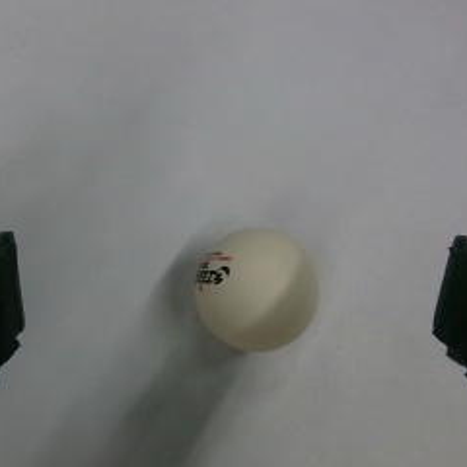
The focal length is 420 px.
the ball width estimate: 38 mm
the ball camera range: 122 mm
